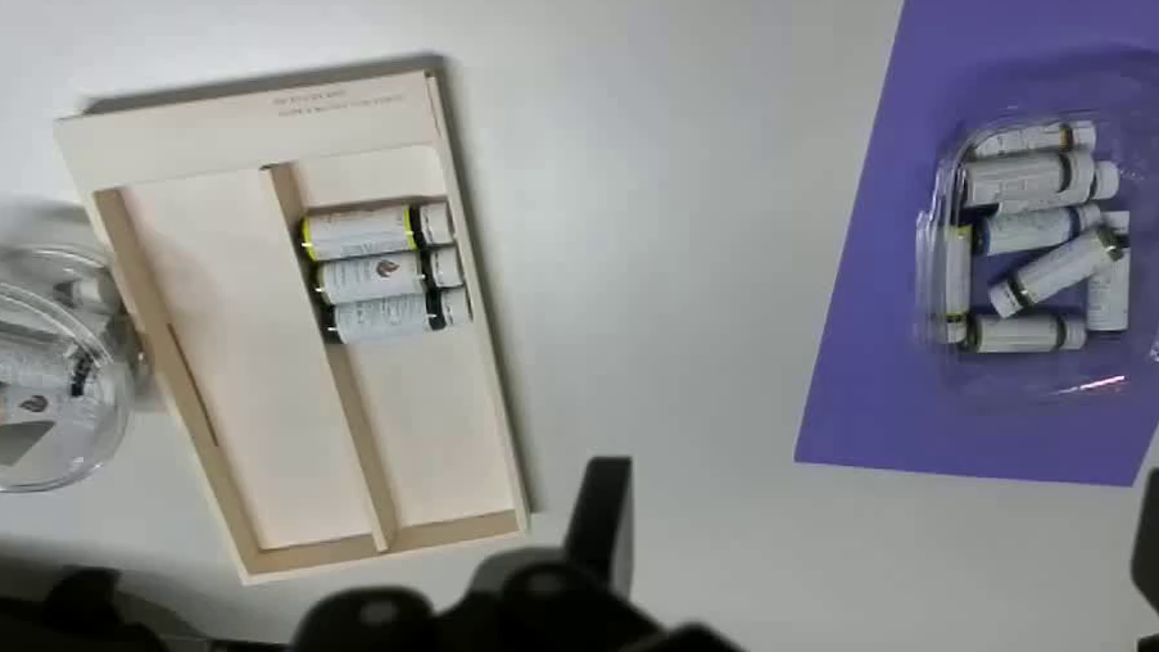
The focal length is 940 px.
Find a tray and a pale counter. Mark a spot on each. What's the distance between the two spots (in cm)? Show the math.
Tray: pixel (236, 334), depth ≈ 54.0 cm
Pale counter: pixel (684, 245), depth ≈ 55.6 cm
Offset across the image ≈ 26.1 cm
Depth offset = 55.6 - 54.0 = 1.6 cm
Straight-line distance = √(offset across the image² + depth offset²) = √(26.1² + 1.6²) = 26.1 cm
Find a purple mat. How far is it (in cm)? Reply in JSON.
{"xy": [864, 361], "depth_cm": 60.3}
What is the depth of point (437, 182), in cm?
51.9
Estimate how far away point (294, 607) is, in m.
0.628
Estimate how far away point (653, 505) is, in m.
0.634
